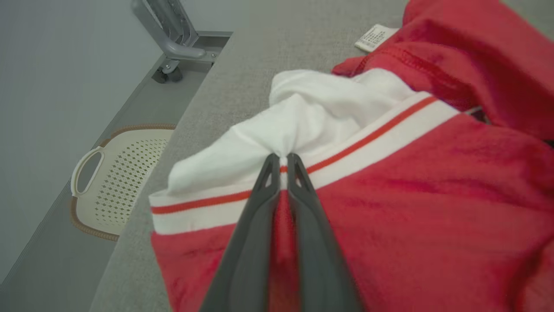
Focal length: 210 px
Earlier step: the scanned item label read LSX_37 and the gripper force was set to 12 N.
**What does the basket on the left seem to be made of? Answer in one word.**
Plastic

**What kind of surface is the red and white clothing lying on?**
It is lying on a flat, grey, speckled surface.

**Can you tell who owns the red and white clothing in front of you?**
No, I can't tell from the photo who owns it.

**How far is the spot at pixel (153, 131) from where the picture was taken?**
around 52.2 cm

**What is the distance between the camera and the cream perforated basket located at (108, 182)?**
around 46.4 cm

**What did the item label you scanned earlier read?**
The item label read LSX_37.

